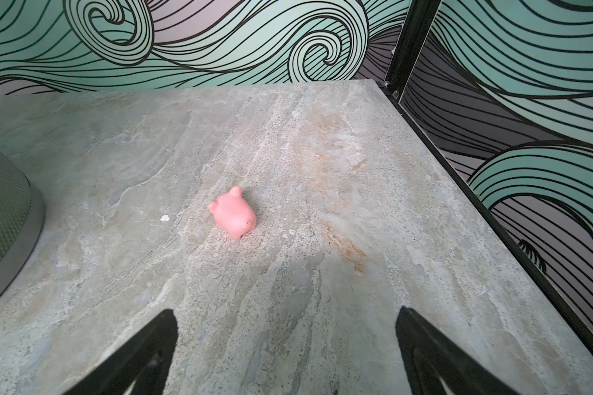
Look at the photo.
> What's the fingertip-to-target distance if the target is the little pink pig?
11.0 centimetres
